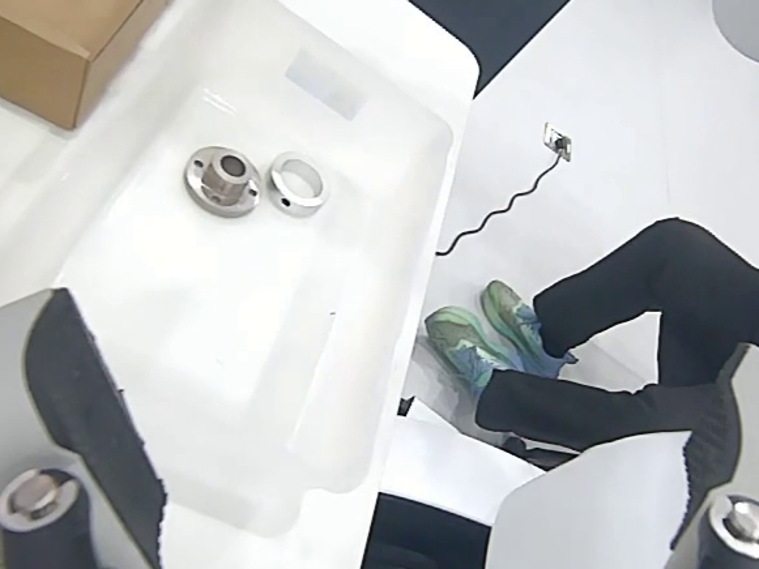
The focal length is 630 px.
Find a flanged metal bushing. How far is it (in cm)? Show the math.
Position in the image: (221, 182)
Edge pixels: (222, 148), (222, 217)
Span in pixels = 217 - 148 = 69 px
Real span ≈ 5.0 cm
Distance from the camera = focal length * real span / span in pixels = 630 * 5.0 / 69 = 45.7 cm
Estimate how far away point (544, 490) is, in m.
0.49
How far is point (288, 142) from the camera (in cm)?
50.6
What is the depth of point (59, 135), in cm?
40.1
